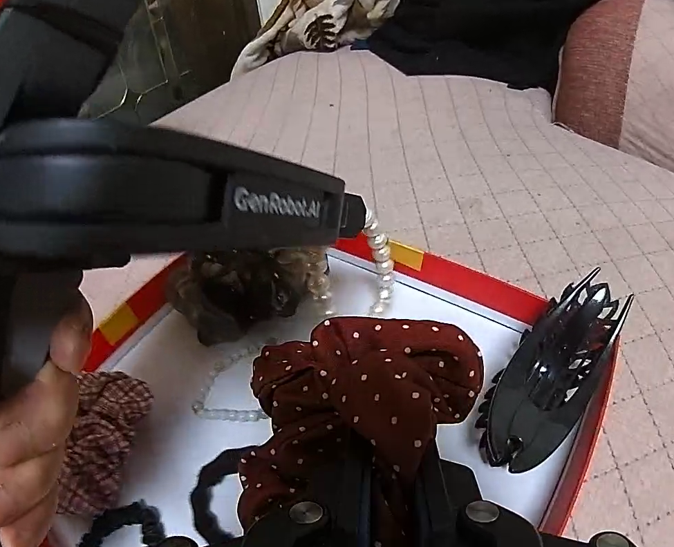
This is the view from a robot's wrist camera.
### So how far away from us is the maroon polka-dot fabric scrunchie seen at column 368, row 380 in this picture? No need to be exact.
101 millimetres

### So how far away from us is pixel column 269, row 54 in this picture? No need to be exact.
767 millimetres

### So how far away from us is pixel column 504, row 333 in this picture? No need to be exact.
222 millimetres

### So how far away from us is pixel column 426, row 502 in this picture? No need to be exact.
75 millimetres

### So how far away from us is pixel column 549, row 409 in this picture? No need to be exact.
156 millimetres

